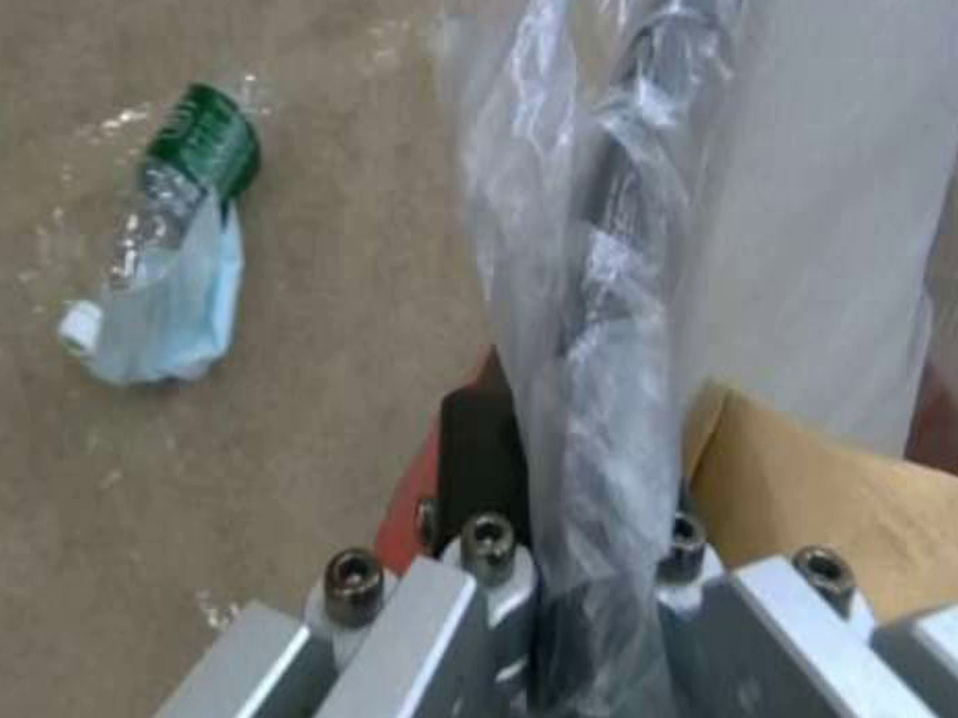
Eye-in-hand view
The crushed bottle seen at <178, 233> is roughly 7.6 cm across.
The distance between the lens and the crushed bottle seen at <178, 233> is 39.7 cm.
